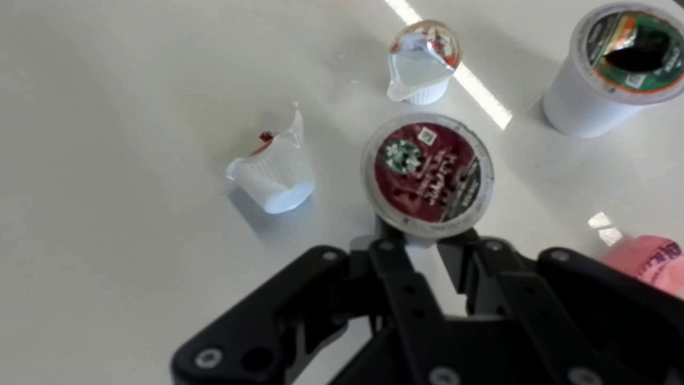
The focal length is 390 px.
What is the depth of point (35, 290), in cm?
19.5
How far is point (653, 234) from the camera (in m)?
0.184
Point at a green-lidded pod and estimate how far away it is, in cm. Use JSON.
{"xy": [588, 101], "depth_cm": 17.0}
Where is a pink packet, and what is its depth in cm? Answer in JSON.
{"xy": [650, 262], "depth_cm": 16.8}
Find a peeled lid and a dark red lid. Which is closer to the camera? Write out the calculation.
Peeled lid: at (425, 67), depth: about 18.0 cm
Dark red lid: at (427, 171), depth: about 14.1 cm
Comparison: 14.1 < 18.0
Closer to the camera: dark red lid
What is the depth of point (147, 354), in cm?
18.2
